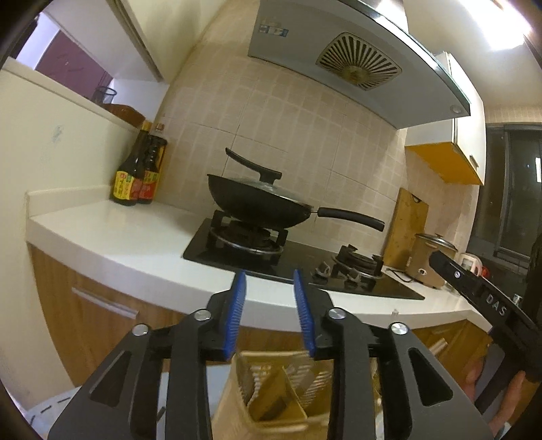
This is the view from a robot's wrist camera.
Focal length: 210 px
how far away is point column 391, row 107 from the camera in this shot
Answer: It's roughly 0.794 m from the lens.
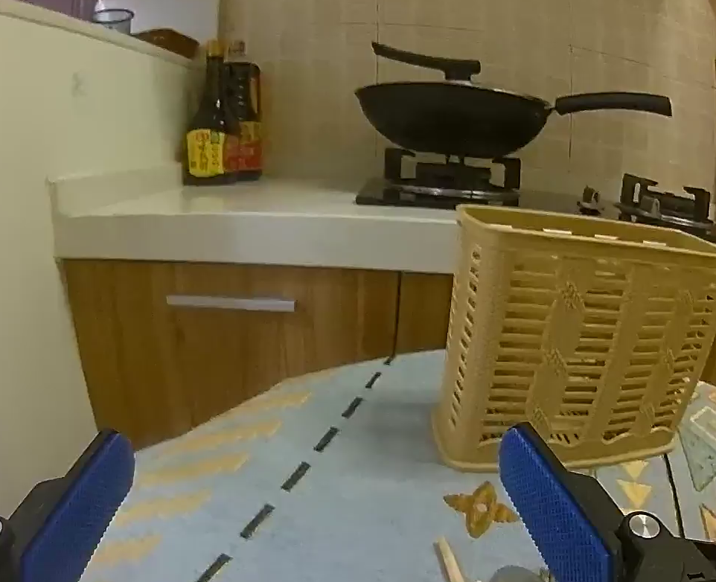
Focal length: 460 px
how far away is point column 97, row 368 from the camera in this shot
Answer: It's roughly 0.520 m from the lens.
